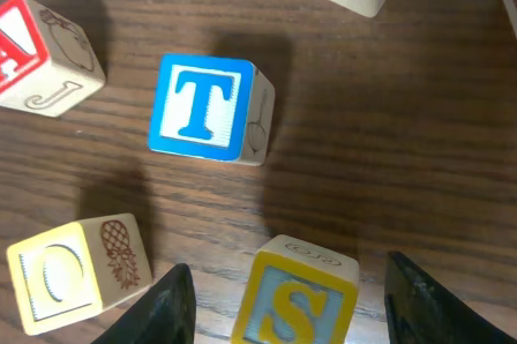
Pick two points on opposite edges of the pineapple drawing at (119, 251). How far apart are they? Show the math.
Real size ≈ 2.3 cm
Opposite edges: (111, 221), (129, 285)
Size in pixels = √((129 − 111)² + (285 − 221)²) = 66 px
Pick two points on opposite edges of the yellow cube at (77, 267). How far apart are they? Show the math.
Real size ≈ 3.0 cm
Opposite edges: (63, 225), (94, 316)
Size in pixels = √((94 − 63)² + (316 − 225)²) = 96 px
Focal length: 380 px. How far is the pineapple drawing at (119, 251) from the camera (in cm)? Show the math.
Distance from the camera = focal length × real size ÷ size in pixels = 380 × 2.3 ÷ 66 = 13.2 cm
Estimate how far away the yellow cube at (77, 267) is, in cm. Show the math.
Distance from the camera = focal length × real size ÷ size in pixels = 380 × 3.0 ÷ 96 = 11.9 cm
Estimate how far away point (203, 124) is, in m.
0.111
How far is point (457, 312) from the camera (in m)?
0.065
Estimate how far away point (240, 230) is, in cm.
13.7
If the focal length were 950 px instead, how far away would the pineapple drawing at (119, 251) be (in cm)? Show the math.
Distance from the camera = focal length × real size ÷ size in pixels = 950 × 2.3 ÷ 66 = 33.1 cm
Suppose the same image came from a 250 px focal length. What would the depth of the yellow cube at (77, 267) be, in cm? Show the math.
Distance from the camera = focal length × real size ÷ size in pixels = 250 × 3.0 ÷ 96 = 7.8 cm
